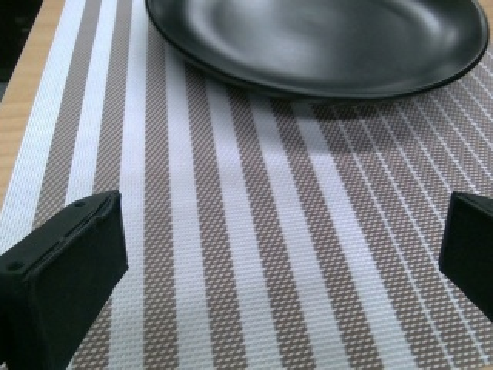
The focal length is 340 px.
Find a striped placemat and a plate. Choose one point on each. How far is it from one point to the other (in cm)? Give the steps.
Striped placemat: at (285, 196), depth ≈ 15.2 cm
Plate: at (316, 50), depth ≈ 21.9 cm
Gap in the image plane ≈ 9.8 cm
Depth gap = 21.9 - 15.2 = 6.7 cm
Distance = √(gap in the image plane² + depth gap²) = √(9.8² + 6.7²) = 11.9 cm
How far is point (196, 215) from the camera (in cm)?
14.4
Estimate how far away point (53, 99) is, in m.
0.18
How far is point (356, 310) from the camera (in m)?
0.12
